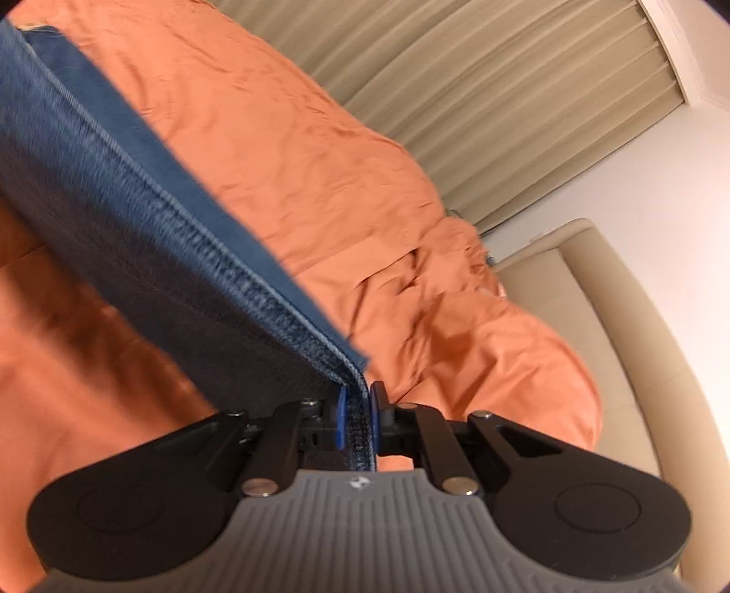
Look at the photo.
the spot at [554, 238] range from camera - 5 feet
the spot at [232, 49] range from camera - 2 feet
the spot at [545, 174] range from camera - 6 feet
the spot at [346, 251] range from camera - 2 feet
the spot at [582, 262] range from camera - 4 feet
